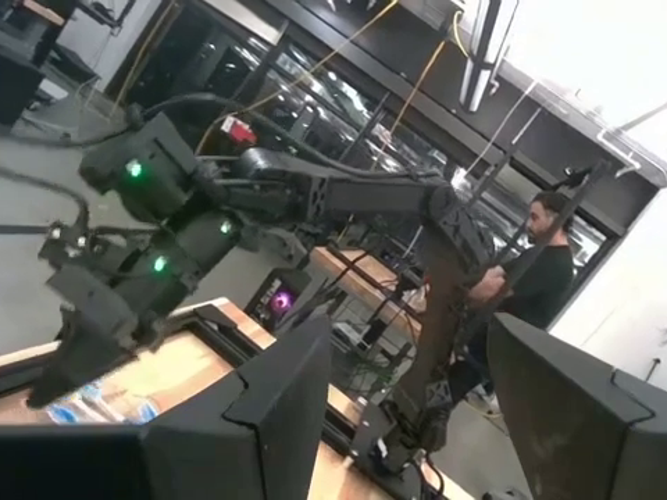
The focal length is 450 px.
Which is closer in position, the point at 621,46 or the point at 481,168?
the point at 621,46

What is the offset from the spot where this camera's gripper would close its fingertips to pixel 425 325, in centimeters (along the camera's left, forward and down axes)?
(-10.7, 49.5, 8.3)

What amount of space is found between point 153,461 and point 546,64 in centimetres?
474.3

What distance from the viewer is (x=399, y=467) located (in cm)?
65.1

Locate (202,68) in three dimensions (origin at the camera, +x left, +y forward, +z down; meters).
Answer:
(1.411, 5.041, -1.971)

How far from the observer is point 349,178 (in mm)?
436

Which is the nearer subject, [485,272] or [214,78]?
[485,272]

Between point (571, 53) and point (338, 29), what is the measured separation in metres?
2.355

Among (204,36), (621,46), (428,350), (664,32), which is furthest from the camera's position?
(204,36)

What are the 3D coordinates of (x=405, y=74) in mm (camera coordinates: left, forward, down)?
(-762, 4692, -1847)

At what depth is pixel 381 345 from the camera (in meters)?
3.316

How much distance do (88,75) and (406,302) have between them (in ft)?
14.616

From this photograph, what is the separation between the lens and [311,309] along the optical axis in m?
2.080

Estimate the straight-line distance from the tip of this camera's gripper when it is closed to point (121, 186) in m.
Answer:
0.317

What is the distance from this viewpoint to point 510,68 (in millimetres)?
4341

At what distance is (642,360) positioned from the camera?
430.6cm

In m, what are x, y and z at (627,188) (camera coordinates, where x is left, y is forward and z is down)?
(-3.162, 4.550, -0.666)

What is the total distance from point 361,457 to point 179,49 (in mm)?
5337

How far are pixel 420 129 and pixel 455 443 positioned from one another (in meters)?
3.083

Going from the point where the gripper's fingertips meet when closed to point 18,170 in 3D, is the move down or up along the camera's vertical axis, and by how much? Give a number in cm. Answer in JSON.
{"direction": "up", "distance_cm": 50.1}

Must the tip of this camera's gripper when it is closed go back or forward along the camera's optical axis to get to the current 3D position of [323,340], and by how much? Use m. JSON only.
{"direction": "back", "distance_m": 0.018}

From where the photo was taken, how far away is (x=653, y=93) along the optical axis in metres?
3.395

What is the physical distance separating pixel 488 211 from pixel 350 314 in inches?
92.35

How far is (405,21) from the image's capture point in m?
4.643

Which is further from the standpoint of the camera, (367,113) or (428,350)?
(367,113)

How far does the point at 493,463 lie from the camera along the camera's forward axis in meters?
3.459

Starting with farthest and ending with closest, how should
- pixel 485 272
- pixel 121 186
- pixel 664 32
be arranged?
pixel 664 32
pixel 485 272
pixel 121 186
